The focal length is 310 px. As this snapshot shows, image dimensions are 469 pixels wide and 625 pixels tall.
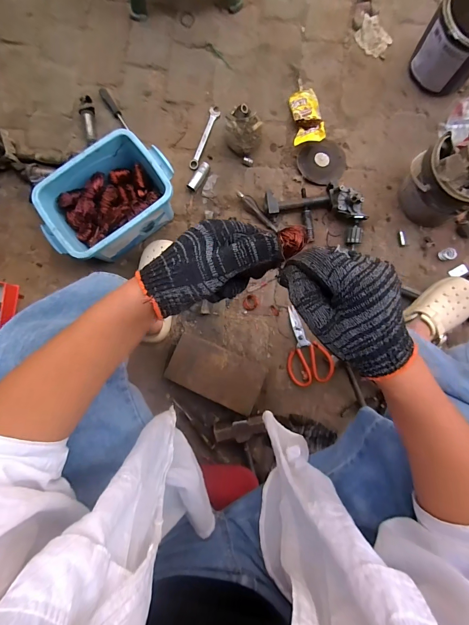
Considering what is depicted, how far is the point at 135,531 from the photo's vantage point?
0.282m

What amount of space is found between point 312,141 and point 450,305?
0.490m

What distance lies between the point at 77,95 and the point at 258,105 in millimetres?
478

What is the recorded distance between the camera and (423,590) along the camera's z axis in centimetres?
25.0

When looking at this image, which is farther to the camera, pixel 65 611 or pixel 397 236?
pixel 397 236

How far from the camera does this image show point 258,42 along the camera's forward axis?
32.28 inches

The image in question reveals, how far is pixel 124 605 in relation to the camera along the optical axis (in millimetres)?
207

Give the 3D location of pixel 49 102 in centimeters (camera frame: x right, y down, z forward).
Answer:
(-48.9, -55.4, 82.7)

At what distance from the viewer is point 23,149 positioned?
2.691ft

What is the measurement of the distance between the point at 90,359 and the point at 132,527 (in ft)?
0.517

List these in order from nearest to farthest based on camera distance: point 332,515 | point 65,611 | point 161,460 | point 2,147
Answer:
point 65,611 < point 332,515 < point 161,460 < point 2,147

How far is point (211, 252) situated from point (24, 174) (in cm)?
76.7

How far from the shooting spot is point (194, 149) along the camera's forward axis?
0.814m

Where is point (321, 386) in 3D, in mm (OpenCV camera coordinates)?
(217, 185, 780)

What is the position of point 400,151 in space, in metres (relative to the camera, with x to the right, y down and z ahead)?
(0.415, -0.403, 0.783)

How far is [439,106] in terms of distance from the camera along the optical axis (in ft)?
2.564

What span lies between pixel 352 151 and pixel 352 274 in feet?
2.346

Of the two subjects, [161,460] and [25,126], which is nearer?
[161,460]

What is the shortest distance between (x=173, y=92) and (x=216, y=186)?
27.1 cm

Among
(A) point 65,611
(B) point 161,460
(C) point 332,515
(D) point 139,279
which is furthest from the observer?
(B) point 161,460

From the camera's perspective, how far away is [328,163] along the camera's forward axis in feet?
2.604

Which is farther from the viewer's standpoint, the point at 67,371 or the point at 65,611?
the point at 67,371

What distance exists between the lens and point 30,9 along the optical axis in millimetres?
817
